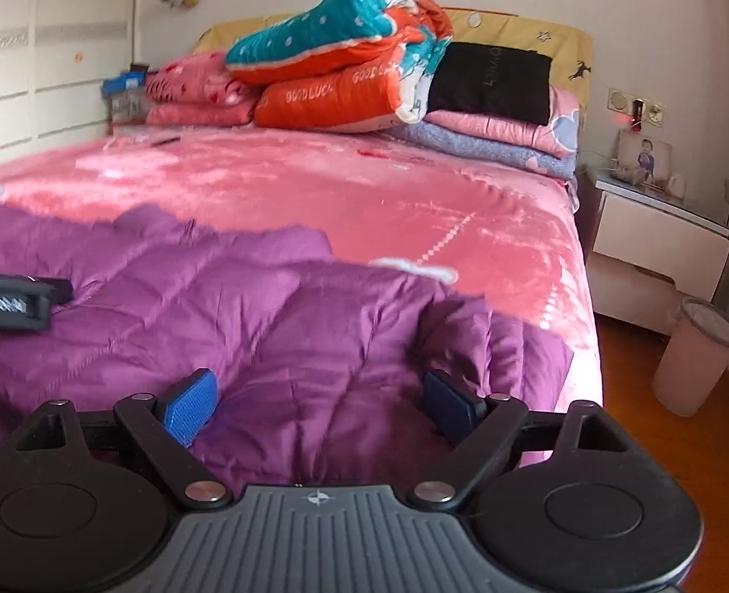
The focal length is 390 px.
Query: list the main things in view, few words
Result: gripper, purple quilted item, bed, folded bedding, nightstand, bin, wall outlets
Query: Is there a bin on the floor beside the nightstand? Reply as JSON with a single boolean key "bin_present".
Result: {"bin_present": true}
Query: Could you work out the distance between pixel <453, 537> and the nightstand at <660, 244>?
Result: 48.8 in
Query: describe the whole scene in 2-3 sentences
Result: A bedroom seen over a black gripper with blue pads on its fingers, which is up against a puffy purple quilted item on a bed. The bed has a pink cover, with folded bedding and pillows piled at the headboard. A nightstand and a small bin stand to the right on a reddish-brown floor.
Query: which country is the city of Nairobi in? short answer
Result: Kenya
